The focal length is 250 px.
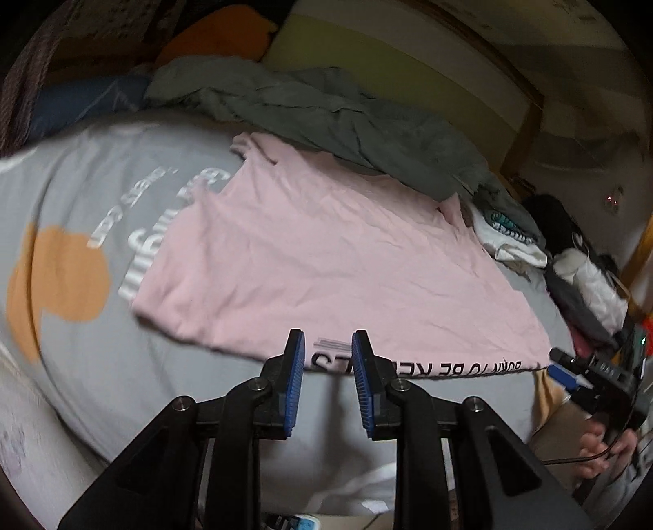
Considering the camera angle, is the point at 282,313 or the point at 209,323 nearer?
the point at 209,323

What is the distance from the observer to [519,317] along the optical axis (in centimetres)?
28.4

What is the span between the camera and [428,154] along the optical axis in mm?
786

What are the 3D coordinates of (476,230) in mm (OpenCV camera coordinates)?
(326, -91, 466)

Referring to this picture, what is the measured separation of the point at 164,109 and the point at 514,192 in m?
1.496

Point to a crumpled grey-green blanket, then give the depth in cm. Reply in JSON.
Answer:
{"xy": [347, 114], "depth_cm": 63.7}

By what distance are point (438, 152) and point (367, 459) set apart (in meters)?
0.965

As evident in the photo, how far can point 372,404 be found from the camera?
0.071m

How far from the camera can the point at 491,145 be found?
108.8 centimetres

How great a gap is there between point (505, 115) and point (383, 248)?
4.923 ft

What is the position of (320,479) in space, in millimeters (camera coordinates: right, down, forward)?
(-3, 106, 95)

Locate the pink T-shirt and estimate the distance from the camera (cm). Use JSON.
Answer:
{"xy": [327, 253], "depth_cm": 21.4}

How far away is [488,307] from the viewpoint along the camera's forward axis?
26.3 centimetres

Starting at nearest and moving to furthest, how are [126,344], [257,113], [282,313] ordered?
[126,344] < [282,313] < [257,113]

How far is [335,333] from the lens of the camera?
15.5 centimetres

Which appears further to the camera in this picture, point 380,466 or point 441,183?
point 441,183

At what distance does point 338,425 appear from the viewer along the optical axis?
0.124 metres

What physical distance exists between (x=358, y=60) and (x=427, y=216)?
96.0 centimetres

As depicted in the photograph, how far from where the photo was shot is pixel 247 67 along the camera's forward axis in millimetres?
577

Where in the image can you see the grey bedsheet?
(102,387)
